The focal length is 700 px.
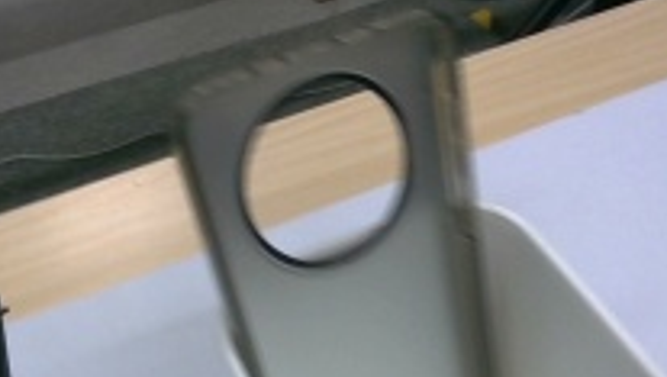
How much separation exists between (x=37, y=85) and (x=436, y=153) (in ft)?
5.181

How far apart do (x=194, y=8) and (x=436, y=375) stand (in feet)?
5.629

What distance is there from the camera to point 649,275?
0.321 m

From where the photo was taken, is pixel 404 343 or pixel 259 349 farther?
pixel 404 343

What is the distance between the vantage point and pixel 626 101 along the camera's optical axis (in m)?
0.415

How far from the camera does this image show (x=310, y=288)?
0.609 feet

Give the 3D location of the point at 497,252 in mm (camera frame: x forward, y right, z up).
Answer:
(217, 50, -20)

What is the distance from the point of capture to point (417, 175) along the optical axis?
196 millimetres

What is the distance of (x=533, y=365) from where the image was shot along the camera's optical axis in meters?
0.217

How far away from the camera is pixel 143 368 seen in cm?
28.9

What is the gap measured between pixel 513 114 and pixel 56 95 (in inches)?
53.21

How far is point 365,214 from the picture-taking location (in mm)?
349

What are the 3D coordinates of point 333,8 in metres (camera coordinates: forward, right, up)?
(1.787, -0.003, 0.440)

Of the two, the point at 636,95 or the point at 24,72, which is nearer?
the point at 636,95

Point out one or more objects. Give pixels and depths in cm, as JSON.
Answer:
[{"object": "bin", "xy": [581, 346], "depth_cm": 19.4}, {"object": "case", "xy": [339, 346], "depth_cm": 19.5}]

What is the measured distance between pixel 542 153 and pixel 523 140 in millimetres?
14

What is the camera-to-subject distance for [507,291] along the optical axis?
0.217 meters

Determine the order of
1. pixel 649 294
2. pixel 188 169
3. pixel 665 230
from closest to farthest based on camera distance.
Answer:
pixel 188 169
pixel 649 294
pixel 665 230
